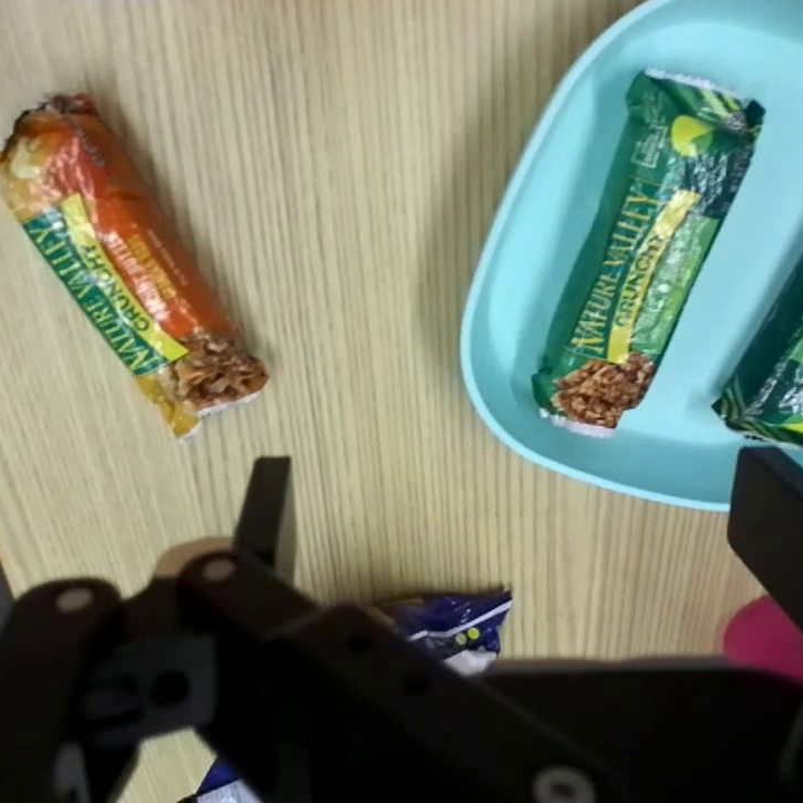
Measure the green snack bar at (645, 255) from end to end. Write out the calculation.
Real size ≈ 12.9 cm
Edges: (586, 433), (703, 81)
Apparent size = sqrt((703 - 586)^2 + (433 - 81)^2) = 371 px
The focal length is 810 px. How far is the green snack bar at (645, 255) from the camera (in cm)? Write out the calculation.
Depth = focal length * real size / apparent size = 810 * 12.9 / 371 = 28.2 cm
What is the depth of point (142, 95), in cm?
27.8
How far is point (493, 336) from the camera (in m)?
0.322
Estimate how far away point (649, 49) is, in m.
0.278
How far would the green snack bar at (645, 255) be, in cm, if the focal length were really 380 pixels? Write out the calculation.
Depth = focal length * real size / apparent size = 380 * 12.9 / 371 = 13.2 cm
